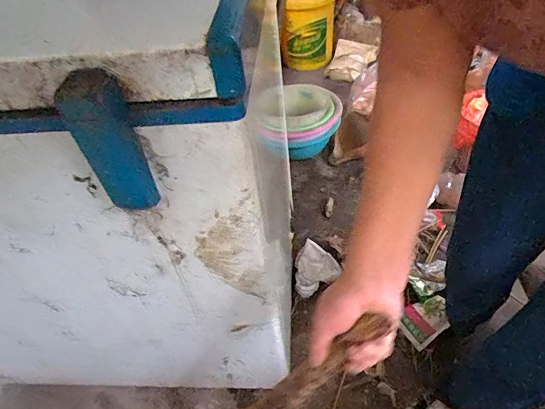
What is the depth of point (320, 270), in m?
1.042
